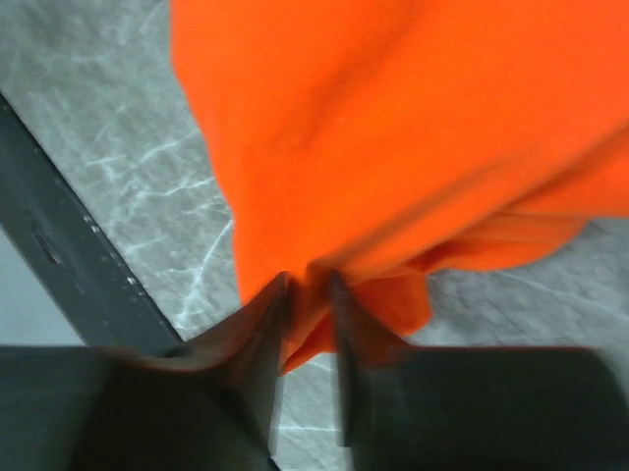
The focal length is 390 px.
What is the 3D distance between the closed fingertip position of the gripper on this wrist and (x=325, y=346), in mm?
30

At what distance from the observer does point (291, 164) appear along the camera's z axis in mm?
132

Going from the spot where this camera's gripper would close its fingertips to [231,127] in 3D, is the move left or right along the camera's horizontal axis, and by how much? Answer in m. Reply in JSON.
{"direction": "left", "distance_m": 0.026}

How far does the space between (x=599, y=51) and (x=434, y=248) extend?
84 millimetres

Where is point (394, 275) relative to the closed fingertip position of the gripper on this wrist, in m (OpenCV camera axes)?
(0.035, -0.001, 0.010)

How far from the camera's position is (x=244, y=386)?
0.072 metres

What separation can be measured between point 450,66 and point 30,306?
1.555 feet

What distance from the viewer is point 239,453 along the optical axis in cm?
7.5

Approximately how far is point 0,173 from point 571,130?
1.426ft

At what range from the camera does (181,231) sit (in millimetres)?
264

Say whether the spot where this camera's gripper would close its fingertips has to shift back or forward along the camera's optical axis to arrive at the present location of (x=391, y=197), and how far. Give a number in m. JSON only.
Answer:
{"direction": "back", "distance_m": 0.032}

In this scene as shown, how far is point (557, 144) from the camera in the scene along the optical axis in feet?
0.309

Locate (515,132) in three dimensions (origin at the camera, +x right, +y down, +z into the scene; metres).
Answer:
(0.049, -0.025, 0.096)

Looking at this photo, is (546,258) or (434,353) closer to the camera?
(434,353)

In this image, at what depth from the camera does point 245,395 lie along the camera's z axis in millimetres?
73

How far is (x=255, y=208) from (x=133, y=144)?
0.167 m

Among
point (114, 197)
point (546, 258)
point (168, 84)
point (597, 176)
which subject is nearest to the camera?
point (597, 176)

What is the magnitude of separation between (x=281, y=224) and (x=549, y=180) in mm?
86

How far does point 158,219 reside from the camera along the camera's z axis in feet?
0.891

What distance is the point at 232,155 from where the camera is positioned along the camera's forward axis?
139mm

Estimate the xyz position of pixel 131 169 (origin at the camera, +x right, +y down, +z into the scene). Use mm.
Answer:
(-135, -45, 271)

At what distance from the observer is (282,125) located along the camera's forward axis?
125mm

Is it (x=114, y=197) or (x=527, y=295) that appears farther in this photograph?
(x=114, y=197)

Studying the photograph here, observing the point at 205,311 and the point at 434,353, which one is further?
the point at 205,311

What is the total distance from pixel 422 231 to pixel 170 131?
0.187 m

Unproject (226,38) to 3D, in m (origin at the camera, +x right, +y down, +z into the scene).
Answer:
(-0.031, -0.063, 0.124)

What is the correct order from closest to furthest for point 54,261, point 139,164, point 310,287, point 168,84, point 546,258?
point 310,287 < point 546,258 < point 168,84 < point 139,164 < point 54,261
